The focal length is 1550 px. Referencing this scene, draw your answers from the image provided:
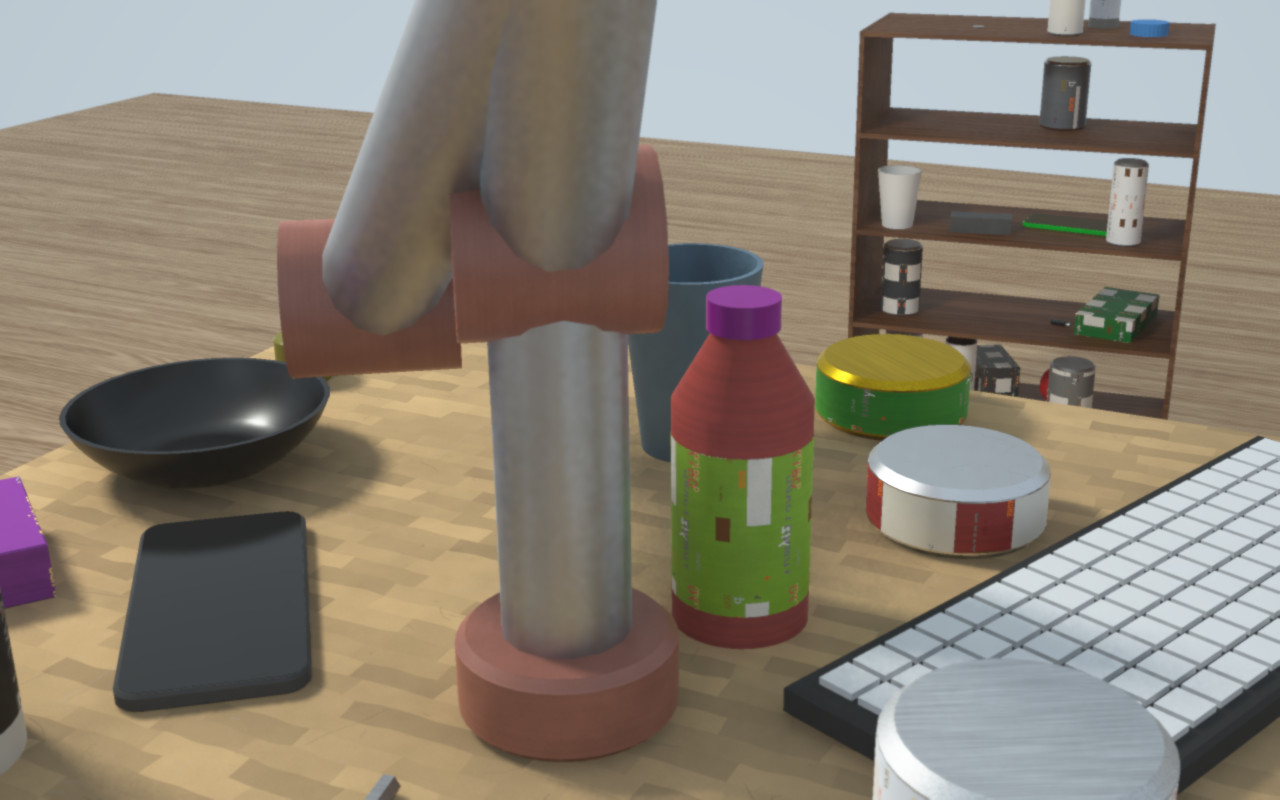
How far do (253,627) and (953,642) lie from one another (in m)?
0.286

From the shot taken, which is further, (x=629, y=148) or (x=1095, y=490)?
(x=1095, y=490)

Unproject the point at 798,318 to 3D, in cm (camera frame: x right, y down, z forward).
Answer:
(37.9, -19.5, 371.3)

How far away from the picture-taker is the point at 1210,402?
317.7cm

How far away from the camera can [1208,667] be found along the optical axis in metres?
0.591

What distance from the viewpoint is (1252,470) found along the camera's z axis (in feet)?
2.488

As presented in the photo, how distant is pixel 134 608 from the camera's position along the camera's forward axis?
66.0 cm

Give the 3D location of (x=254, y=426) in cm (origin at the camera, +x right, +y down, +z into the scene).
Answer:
(-21.2, 1.5, 85.5)

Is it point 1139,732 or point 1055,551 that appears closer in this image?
point 1139,732

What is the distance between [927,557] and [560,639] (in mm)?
220

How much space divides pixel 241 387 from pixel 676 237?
357.5 cm

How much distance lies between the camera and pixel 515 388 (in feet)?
1.747

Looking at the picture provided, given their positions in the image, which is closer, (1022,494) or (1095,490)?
(1022,494)

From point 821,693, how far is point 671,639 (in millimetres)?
60

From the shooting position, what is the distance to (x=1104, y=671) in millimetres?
588

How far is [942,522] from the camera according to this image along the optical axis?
70.3 cm

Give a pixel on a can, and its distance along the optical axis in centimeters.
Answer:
(891, 385), 82.7 centimeters

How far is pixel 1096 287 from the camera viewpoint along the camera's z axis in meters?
3.914
